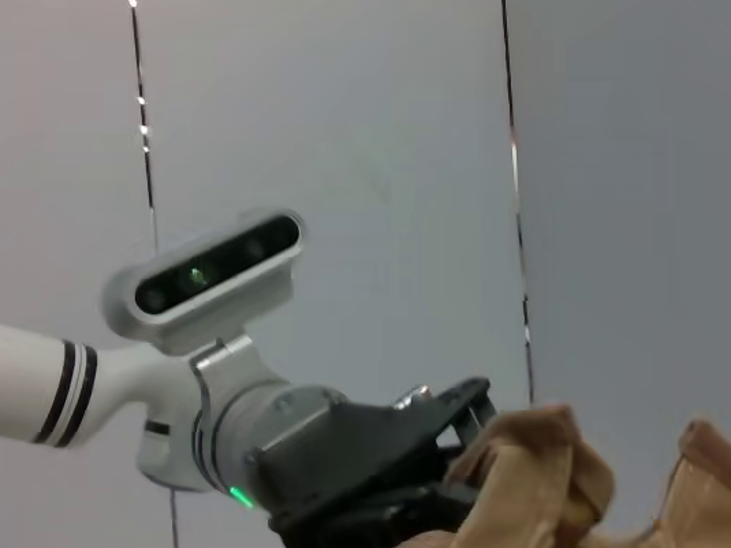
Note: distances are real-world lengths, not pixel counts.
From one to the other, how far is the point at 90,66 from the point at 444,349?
1.511ft

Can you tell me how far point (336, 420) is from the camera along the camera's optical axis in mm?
303

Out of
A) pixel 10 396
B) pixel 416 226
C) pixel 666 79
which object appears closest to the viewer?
pixel 10 396

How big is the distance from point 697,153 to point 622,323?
18.9cm

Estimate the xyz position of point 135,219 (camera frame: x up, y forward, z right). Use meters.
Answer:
(0.052, 0.805, -0.219)

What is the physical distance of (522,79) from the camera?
92.3 centimetres

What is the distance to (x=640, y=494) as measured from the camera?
806 mm

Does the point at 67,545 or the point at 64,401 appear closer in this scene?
the point at 64,401

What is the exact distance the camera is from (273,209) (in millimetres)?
351

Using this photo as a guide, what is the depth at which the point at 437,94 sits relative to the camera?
3.015ft

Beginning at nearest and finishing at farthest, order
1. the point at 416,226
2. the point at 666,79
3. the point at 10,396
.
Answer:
1. the point at 10,396
2. the point at 666,79
3. the point at 416,226

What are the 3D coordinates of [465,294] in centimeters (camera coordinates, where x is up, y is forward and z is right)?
(-2.3, 92.9, 11.3)

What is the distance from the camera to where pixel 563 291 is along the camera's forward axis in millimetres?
891

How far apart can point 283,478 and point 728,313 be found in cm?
51.0

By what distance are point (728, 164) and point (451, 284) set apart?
341 millimetres

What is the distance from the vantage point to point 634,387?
0.799 metres

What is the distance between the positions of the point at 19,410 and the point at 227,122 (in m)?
0.466

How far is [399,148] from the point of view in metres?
0.902

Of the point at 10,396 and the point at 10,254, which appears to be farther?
the point at 10,254

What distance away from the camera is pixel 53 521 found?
766mm

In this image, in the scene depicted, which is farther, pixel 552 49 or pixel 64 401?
pixel 552 49

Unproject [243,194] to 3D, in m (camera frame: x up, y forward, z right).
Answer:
(0.080, 0.842, -0.123)

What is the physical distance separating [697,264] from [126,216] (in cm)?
52.5
